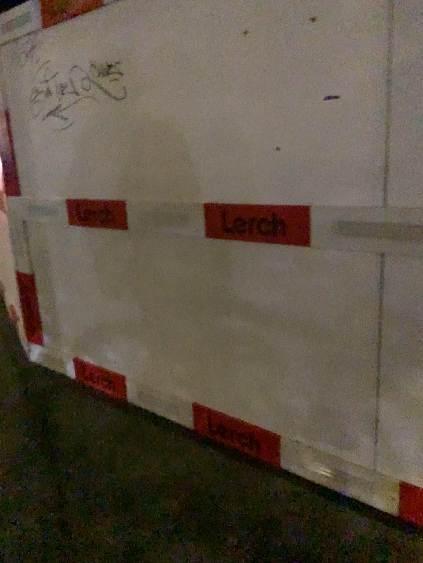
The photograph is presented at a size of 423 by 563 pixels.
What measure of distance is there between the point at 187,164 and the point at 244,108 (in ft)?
1.22

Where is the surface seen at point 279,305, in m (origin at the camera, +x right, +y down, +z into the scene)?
(0.28, 0.12, 1.89)

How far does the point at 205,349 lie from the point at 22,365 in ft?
5.45

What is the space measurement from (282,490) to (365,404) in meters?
0.51

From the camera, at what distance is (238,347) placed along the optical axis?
2.08 m

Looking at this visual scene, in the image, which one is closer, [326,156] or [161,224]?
[326,156]

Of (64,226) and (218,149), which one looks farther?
(64,226)

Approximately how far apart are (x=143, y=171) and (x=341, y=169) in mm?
981

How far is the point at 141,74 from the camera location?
2.06 meters

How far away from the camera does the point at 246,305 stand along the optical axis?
199 cm

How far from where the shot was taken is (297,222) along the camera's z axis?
5.64 ft

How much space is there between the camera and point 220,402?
87.9 inches

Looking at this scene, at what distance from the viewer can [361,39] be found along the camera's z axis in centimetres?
145

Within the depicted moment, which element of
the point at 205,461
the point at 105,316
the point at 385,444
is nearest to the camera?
the point at 385,444

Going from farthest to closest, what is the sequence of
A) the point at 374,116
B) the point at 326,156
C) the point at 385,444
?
the point at 385,444 > the point at 326,156 > the point at 374,116

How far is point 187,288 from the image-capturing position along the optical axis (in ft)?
7.22

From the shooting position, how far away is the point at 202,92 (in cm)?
188

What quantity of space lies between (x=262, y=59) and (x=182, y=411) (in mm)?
1653

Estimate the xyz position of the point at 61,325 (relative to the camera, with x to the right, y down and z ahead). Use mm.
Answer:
(-951, 321, 3018)

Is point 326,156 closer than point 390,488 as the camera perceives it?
Yes

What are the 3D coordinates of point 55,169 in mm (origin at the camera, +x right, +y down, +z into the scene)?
(-875, -597, 2658)

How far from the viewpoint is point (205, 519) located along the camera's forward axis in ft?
5.82

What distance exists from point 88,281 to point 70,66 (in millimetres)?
1133
